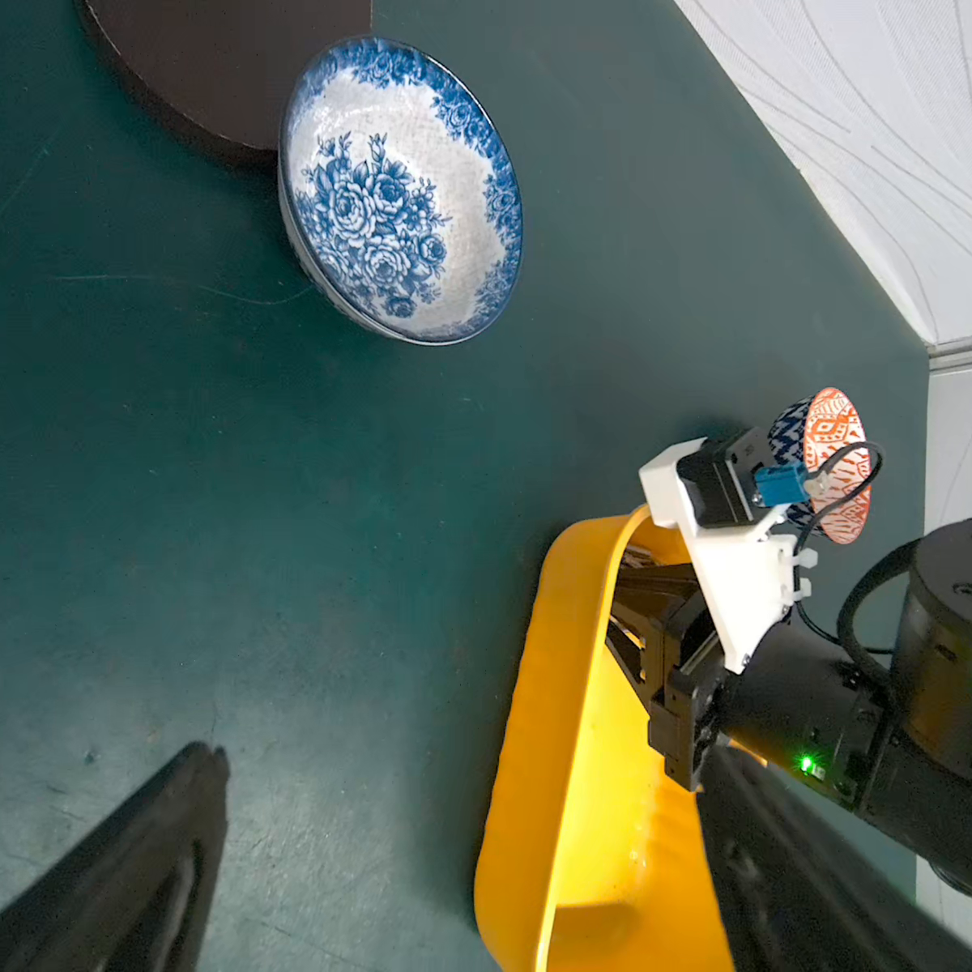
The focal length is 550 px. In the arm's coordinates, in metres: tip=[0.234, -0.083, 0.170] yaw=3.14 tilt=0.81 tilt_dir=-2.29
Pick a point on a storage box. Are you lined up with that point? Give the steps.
Storage box: pixel (569, 756)
Where the gripper would land if lowered vertically: (247, 641)
Gap right in the image ≈ 0.121 m
Gap up in the image ≈ -0.050 m
Image right, in the arm's axes = (cos(yaw), sin(yaw)) = (cos(3.14), sin(3.14)) = (-1.000, 0.002)
Image up, in the arm's axes = (-sin(yaw), cos(yaw)) = (-0.002, -1.000)
Move = gap right × image right + gap up × image up = 0.121 × (-1.000, 0.002) + (-0.050) × (-0.002, -1.000) = (-0.121, 0.050) m
New position = tip + move = (0.234, -0.083) + (-0.121, 0.050) = (0.113, -0.033) m
Length of the move = √((-0.121)² + 0.050²) = 0.131 m
Lined up (within 0.02 m)? 0.131 ≥ 0.02, so no
